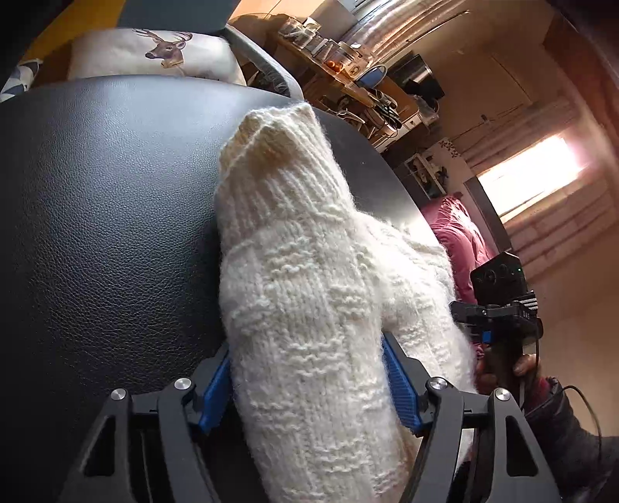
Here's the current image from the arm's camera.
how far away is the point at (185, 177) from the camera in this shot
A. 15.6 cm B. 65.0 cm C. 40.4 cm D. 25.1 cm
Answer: A. 15.6 cm
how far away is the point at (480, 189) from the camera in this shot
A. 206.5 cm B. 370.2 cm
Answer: A. 206.5 cm
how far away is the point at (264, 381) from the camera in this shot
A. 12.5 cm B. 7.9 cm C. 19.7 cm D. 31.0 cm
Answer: B. 7.9 cm
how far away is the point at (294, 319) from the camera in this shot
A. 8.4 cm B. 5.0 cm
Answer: A. 8.4 cm
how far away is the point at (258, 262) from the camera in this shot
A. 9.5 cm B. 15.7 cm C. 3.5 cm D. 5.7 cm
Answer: A. 9.5 cm
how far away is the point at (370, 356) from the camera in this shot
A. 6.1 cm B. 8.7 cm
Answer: B. 8.7 cm
